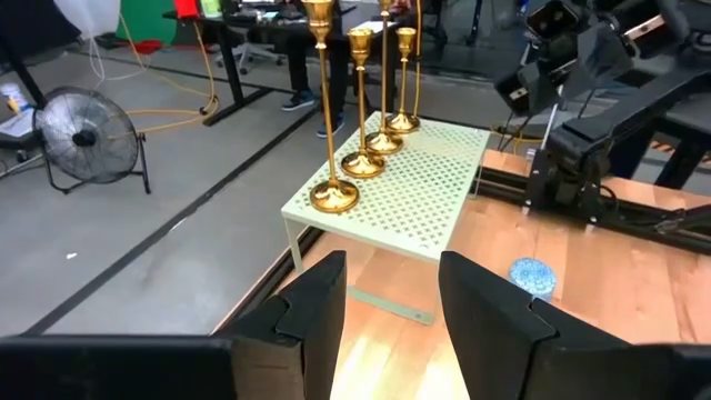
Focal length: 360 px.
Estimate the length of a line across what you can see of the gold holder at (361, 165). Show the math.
Real size ≈ 19.6 cm
Edge pixels: (363, 29), (363, 178)
Size in the image = 178 - 29 = 149 px
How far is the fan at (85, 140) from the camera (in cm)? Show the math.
Real size ≈ 55.2 cm
Edge pixels: (41, 140), (143, 140)
Size in the image = 143 - 41 = 102 px
Distance from the camera = focal length × real size / size in the image = 360 × 55.2 / 102 = 194.8 cm
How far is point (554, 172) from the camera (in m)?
0.629
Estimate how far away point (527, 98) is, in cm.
46.0
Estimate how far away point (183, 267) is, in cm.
170.4
